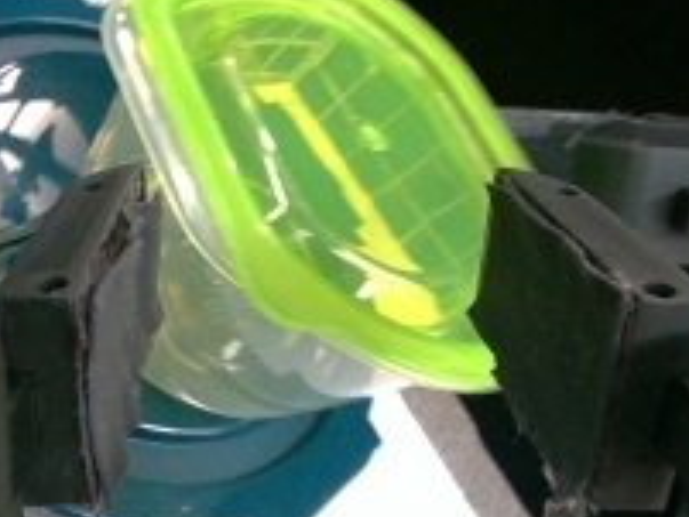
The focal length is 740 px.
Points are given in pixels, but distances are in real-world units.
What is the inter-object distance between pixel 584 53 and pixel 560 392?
3.699 ft

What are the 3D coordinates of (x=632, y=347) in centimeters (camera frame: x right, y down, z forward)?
(2.8, 0.9, 7.9)

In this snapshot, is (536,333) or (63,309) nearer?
(63,309)

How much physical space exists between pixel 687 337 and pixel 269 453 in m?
0.117

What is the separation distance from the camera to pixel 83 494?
77 millimetres

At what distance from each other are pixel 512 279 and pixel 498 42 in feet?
3.775

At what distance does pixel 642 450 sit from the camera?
8.3 cm

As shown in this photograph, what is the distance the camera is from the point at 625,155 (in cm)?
17.2

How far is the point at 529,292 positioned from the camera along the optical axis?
0.097 m

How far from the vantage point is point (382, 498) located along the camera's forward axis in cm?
56.3

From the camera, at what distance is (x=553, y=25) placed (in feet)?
3.717

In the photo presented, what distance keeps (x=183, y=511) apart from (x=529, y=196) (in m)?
0.102

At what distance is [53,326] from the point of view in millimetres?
70

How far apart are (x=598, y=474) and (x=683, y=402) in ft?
0.041

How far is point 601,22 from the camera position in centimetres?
109.7

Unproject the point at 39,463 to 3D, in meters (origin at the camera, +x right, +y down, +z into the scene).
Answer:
(-0.032, 0.021, 0.075)

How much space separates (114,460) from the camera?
83mm

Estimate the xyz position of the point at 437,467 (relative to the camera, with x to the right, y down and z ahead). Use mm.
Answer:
(71, 165, 619)

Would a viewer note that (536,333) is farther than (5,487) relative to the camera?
Yes
